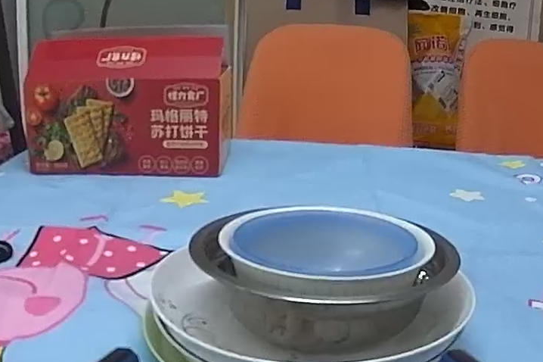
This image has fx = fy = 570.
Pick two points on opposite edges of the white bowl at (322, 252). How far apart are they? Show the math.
Actual size ≈ 10.7 cm
Opposite edges: (221, 247), (431, 256)
Size in pixels = √((431 − 221)² + (256 − 247)²) = 210 px
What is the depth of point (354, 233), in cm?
33.9
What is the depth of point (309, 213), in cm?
34.8
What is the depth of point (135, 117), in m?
0.585
